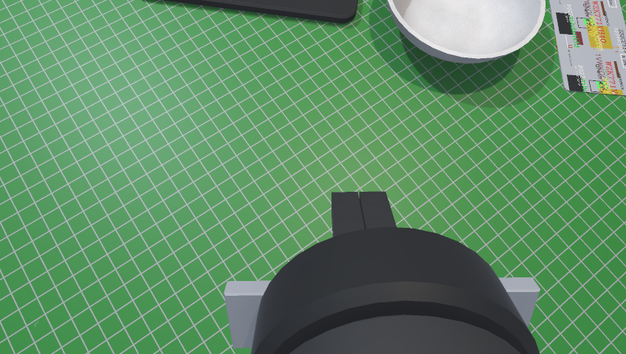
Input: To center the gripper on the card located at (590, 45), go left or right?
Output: right
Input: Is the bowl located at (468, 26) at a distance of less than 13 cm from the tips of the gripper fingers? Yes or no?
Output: no
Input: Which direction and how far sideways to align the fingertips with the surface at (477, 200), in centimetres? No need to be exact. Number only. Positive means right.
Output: 8
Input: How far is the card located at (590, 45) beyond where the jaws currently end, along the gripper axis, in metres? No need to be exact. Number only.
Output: 0.14
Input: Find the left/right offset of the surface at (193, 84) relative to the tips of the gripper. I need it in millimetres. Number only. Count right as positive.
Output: -98
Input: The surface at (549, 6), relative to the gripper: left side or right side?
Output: right
